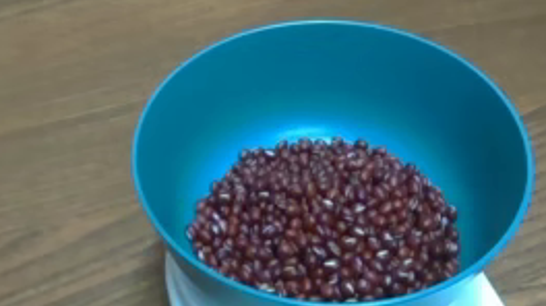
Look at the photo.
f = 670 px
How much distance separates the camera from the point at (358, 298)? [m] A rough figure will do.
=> Depth: 0.29 m.
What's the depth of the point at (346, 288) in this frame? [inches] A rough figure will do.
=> About 11 in.
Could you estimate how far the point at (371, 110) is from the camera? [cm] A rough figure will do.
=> 36 cm, roughly.
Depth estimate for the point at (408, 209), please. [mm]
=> It's 321 mm away.
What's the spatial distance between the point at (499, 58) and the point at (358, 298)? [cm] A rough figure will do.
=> About 28 cm apart.
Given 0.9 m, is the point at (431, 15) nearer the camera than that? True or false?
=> true
